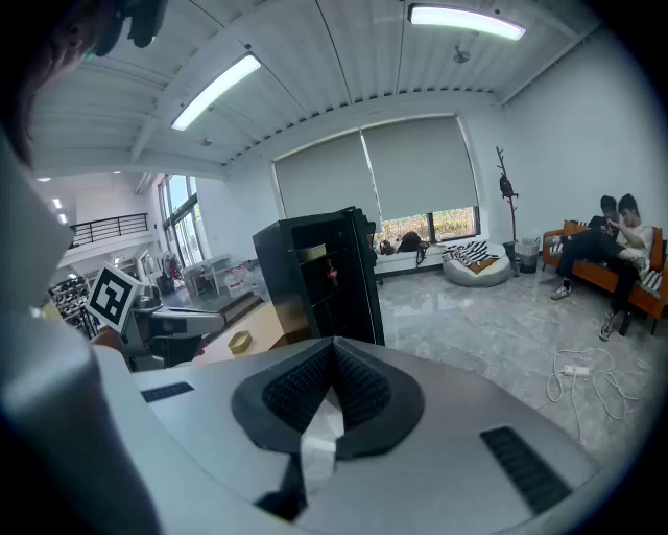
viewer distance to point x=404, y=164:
2.11 meters
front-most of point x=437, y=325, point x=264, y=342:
point x=264, y=342
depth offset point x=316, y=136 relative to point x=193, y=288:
-0.75 meters
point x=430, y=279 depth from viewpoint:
2.04 meters
